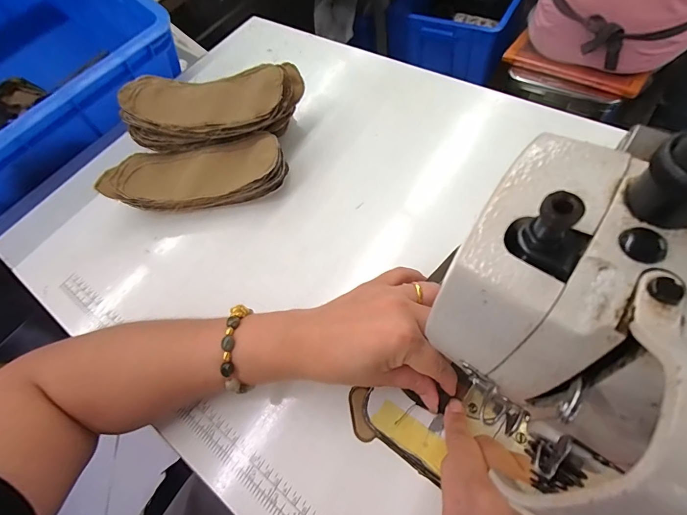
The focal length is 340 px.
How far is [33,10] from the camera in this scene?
0.604m

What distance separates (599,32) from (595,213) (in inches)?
36.36

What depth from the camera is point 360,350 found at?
0.240 metres

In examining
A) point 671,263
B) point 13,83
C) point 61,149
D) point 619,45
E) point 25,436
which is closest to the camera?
point 671,263

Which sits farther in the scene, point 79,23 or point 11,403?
point 79,23

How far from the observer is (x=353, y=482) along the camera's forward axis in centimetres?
26.6

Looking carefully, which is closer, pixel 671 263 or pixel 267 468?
pixel 671 263

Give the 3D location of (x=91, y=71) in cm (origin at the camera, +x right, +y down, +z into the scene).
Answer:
(-33.2, -24.5, 44.8)

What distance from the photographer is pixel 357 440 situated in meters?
0.280

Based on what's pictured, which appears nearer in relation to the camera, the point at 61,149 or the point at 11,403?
the point at 11,403

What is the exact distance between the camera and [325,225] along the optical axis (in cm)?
38.7

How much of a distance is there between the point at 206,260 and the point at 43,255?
220 mm

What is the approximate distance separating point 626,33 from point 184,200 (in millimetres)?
934

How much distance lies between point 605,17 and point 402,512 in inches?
38.34

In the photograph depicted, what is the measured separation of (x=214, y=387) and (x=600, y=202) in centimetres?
26.9

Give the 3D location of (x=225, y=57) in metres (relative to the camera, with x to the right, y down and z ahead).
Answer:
(-0.196, -0.333, 0.563)

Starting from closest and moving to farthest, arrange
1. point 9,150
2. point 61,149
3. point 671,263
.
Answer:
point 671,263 < point 9,150 < point 61,149

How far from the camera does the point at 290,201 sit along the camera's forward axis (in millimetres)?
400

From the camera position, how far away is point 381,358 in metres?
0.237

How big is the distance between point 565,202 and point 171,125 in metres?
0.433

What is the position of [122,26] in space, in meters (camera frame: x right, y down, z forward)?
(-0.357, -0.372, 0.547)

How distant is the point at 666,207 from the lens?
0.092m

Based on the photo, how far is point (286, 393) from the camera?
0.994 feet
